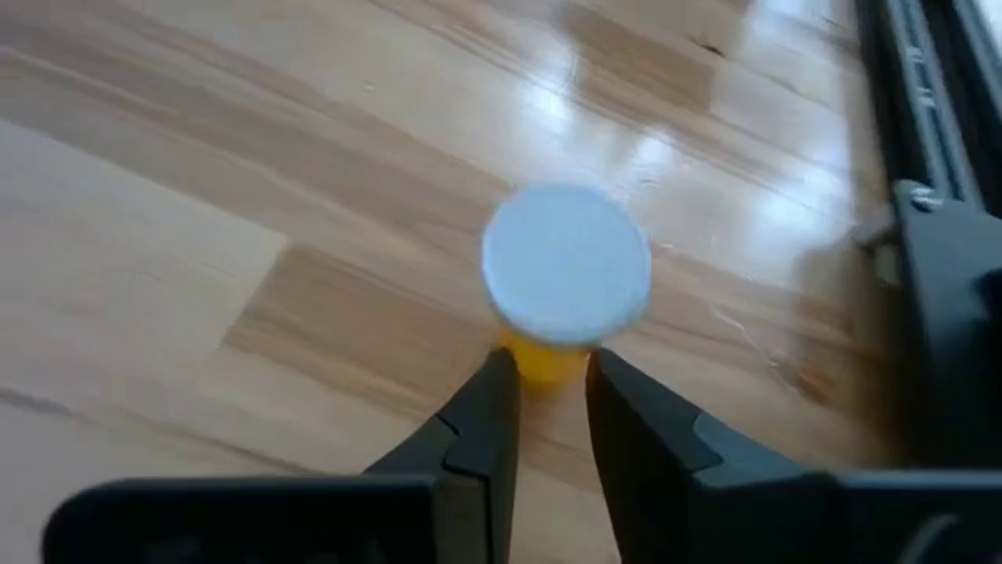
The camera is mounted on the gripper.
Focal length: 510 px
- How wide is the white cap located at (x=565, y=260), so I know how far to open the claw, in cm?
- 2.7 cm
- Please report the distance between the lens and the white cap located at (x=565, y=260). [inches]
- 3.1 in
